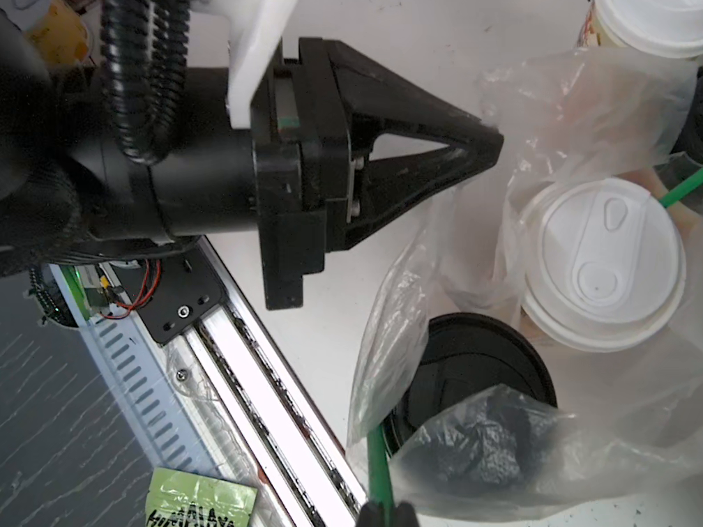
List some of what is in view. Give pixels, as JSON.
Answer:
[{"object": "green straw", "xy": [376, 461]}]

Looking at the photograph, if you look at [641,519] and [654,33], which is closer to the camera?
[654,33]

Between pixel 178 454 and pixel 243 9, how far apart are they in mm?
362

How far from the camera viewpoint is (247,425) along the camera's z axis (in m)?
0.407

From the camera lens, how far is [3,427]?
0.427m

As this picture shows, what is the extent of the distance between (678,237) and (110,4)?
255 mm

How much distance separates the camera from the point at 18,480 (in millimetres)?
415

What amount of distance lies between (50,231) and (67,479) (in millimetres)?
343

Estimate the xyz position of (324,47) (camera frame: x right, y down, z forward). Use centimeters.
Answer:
(-0.9, -7.5, 17.6)

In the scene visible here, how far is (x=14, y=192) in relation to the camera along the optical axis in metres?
0.132

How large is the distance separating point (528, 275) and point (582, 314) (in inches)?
1.24

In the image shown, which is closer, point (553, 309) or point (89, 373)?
point (553, 309)

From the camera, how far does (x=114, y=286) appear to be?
1.467 ft

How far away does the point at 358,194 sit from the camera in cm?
19.1

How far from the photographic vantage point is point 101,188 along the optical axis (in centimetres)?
15.4

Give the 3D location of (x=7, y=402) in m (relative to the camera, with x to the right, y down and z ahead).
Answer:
(-0.296, 0.112, 0.431)

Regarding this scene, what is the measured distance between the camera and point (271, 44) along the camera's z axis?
0.139 metres

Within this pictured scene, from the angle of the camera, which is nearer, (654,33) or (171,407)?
(654,33)
